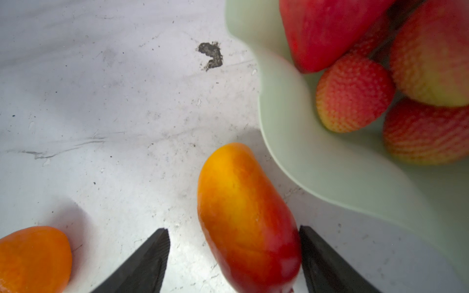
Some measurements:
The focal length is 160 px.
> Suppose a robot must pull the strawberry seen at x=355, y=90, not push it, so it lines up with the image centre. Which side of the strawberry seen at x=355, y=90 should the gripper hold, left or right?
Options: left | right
left
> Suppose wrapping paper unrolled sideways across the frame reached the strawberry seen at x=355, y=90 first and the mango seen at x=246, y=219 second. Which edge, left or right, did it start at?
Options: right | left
right
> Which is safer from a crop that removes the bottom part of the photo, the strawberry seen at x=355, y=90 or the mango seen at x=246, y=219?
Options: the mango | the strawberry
the strawberry
